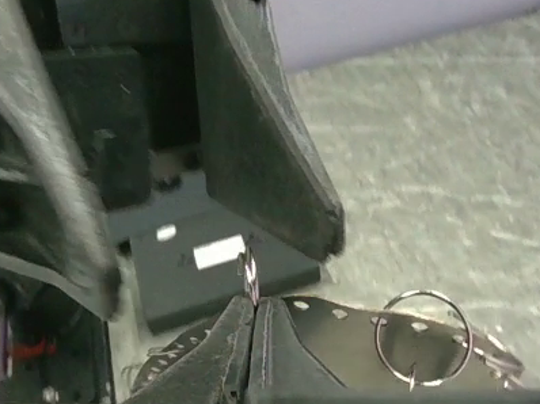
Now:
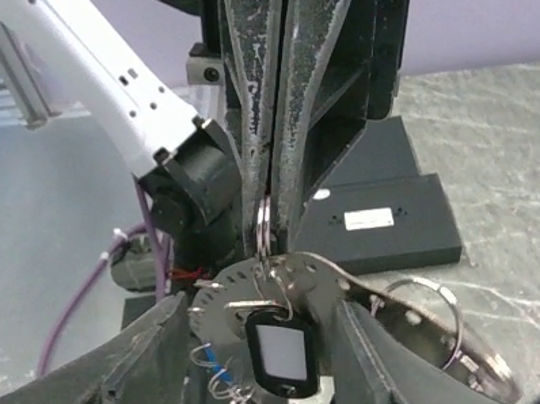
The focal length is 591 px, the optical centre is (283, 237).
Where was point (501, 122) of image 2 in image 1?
[345, 123]
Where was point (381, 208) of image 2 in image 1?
[232, 236]
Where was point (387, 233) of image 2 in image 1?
[240, 266]
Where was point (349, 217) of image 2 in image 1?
[199, 254]
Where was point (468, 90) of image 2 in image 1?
[309, 92]
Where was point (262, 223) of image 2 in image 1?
moved
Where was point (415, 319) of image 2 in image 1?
moved
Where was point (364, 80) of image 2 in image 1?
moved
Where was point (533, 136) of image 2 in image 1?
[378, 132]
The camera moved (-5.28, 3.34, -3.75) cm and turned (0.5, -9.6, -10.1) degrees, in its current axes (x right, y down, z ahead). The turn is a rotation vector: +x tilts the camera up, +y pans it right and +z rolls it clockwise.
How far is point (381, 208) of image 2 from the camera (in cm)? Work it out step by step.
In image 1: (232, 236)
Lens distortion: small
Without the rotation = (232, 236) rotated by (-0.5, 9.6, 10.1) degrees = (331, 241)
Disparity in x = 331 - 381 = -50 px
Pixels from centre = 331 - 283 = 48 px
Depth = (focal length * move right - pixels from centre * move ahead) / disparity = (591 * (-5.28) - 48 * (-3.75)) / (-50) = (-3120.48 - (-180)) / (-50) = -2940.48 / (-50) = 58.8 cm
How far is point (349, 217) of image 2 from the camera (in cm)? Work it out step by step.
In image 1: (199, 254)
Lens distortion: small
Without the rotation = (199, 254) rotated by (-0.5, 9.6, 10.1) degrees = (296, 253)
Disparity in x = 296 - 349 = -53 px
Pixels from centre = 296 - 283 = 13 px
Depth = (focal length * move right - pixels from centre * move ahead) / disparity = (591 * (-5.28) - 13 * (-3.75)) / (-53) = (-3120.48 - (-48.75)) / (-53) = -3071.73 / (-53) = 58.0 cm
